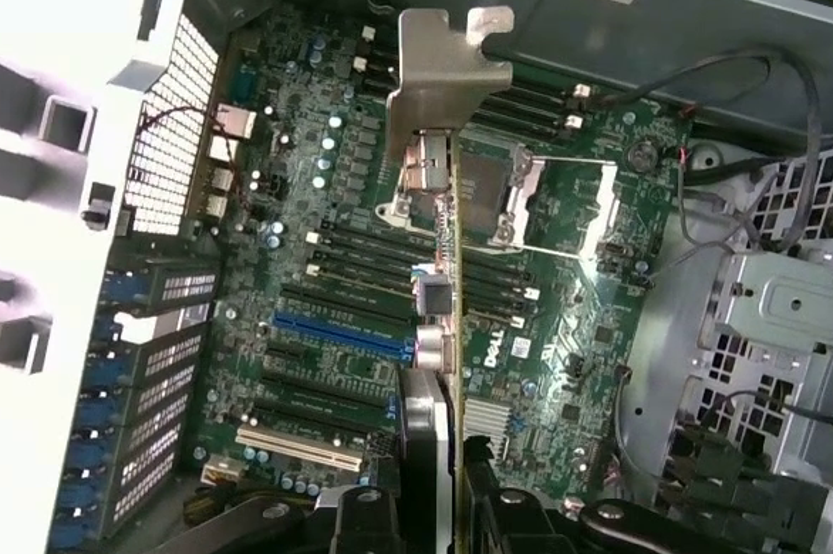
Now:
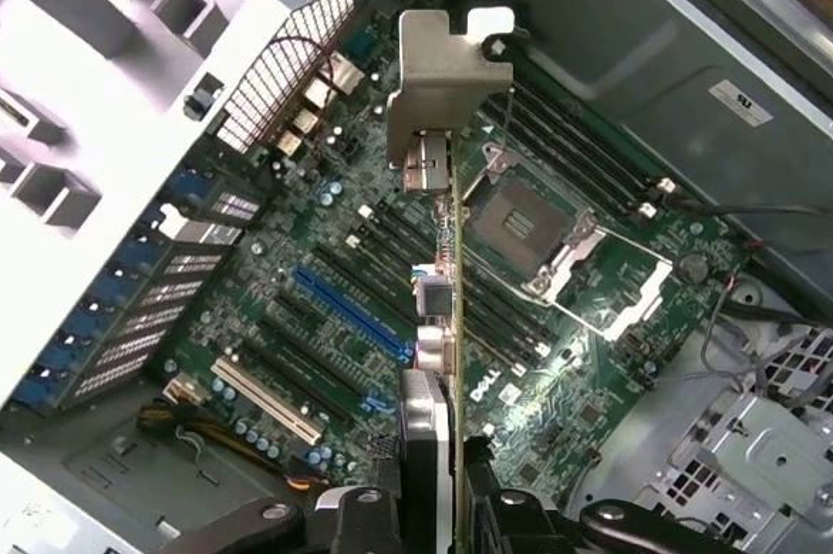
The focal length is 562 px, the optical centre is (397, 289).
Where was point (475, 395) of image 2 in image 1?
[489, 362]
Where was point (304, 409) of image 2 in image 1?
[337, 442]
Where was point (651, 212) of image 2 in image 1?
[578, 122]
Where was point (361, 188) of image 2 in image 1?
[301, 217]
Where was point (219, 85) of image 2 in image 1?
[112, 189]
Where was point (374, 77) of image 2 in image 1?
[268, 110]
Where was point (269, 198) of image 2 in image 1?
[222, 263]
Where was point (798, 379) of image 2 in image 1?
[785, 219]
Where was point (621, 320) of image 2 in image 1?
[591, 235]
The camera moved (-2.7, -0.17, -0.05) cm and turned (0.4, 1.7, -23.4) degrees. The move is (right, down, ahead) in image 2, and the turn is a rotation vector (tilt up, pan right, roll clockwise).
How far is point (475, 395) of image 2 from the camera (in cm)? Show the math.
Same point in image 1: (489, 362)
Lens distortion: small
Corrected for the turn = (489, 362) rotated by (-0.4, -1.7, 23.4) degrees = (435, 393)
Shift in x = 435 − 475 = -40 px
Pixels from centre = 435 − 397 = 38 px
Depth = (focal length × move right − pixels from centre × move ahead) ÷ shift = (562 × (-2.7) − 38 × (-0.05)) ÷ (-40) = (-1517.4 − (-1.9)) ÷ (-40) = -1515.5 ÷ (-40) = 37.9 cm
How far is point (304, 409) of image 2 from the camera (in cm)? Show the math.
Same point in image 1: (337, 442)
Lens distortion: small
Corrected for the turn = (337, 442) rotated by (-0.4, -1.7, 23.4) degrees = (263, 407)
Shift in x = 263 − 304 = -41 px
Pixels from centre = 263 − 397 = -134 px
Depth = (focal length × move right − pixels from centre × move ahead) ÷ shift = (562 × (-2.7) − (-134) × (-0.05)) ÷ (-41) = (-1517.4 − 6.7) ÷ (-41) = -1524.1 ÷ (-41) = 37.2 cm
